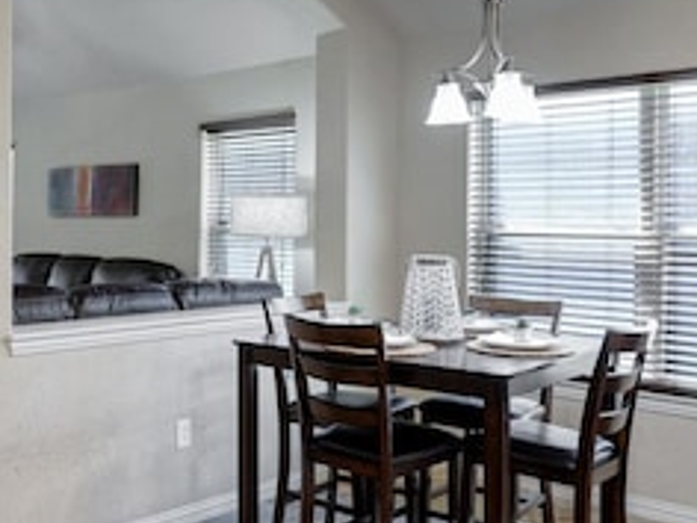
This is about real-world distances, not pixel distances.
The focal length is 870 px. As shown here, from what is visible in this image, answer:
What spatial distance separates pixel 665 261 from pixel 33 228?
5.54 m

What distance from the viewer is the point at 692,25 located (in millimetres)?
4078

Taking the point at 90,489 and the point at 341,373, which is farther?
the point at 90,489

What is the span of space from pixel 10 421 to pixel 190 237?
3.43 m

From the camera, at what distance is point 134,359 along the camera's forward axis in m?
3.60

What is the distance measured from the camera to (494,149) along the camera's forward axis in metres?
4.72

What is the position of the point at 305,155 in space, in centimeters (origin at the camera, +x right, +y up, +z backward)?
(-31, 71, -575)

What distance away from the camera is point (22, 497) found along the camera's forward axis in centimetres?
318

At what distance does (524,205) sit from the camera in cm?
466

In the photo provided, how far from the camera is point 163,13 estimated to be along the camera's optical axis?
5741mm

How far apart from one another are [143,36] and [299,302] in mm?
2978

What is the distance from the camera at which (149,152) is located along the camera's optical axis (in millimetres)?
6717

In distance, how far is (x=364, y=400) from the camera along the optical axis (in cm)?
354

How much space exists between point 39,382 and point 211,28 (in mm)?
3259

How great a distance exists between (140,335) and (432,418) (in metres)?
1.23

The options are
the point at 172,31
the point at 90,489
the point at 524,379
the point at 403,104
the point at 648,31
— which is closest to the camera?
the point at 524,379

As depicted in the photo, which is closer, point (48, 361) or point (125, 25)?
point (48, 361)

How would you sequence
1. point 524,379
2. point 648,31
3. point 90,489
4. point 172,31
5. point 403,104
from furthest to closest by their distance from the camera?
point 172,31
point 403,104
point 648,31
point 90,489
point 524,379

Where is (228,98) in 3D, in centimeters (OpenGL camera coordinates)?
(-88, 117, -615)

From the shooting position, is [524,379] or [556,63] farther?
[556,63]

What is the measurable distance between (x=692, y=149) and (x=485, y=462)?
2.09 metres

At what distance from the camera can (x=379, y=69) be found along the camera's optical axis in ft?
15.7

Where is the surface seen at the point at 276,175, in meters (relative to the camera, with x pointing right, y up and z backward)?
(-0.53, 0.60, -6.04)
